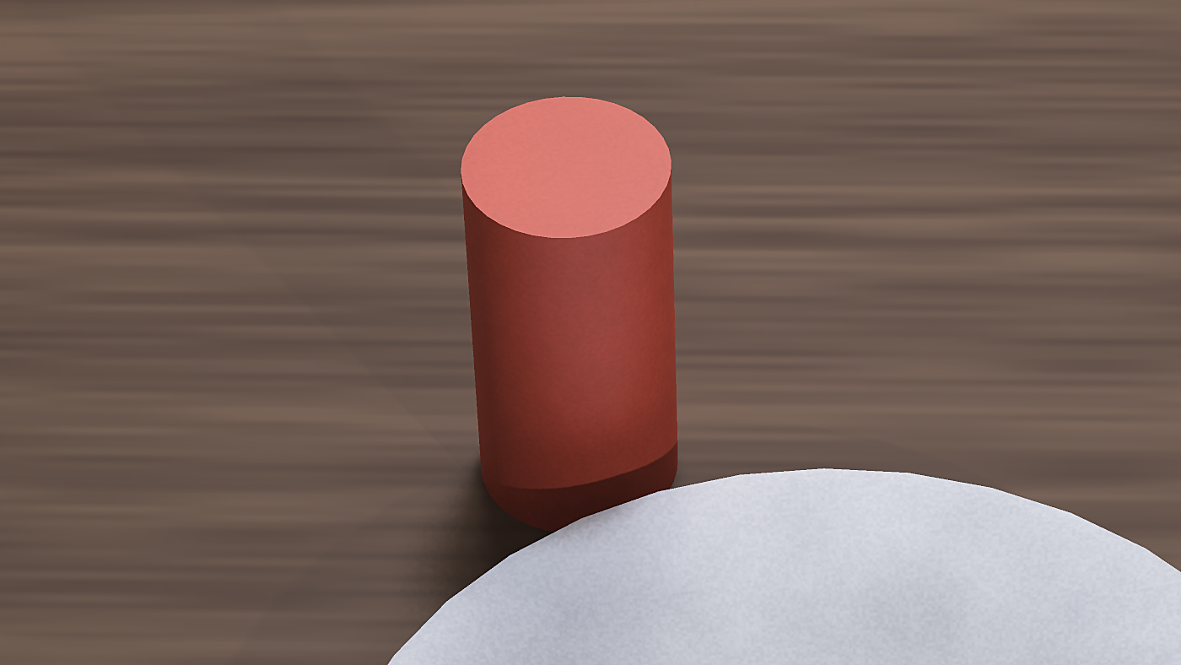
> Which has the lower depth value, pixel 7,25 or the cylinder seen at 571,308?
the cylinder seen at 571,308
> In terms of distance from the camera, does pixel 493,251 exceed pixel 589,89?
no
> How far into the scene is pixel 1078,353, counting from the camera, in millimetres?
728 millimetres
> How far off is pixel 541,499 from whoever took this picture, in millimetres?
698 millimetres
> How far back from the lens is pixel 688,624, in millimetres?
673 millimetres
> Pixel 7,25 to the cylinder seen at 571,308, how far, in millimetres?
174 millimetres
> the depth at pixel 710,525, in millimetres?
680 millimetres
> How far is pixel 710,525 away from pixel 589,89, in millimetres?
125 millimetres
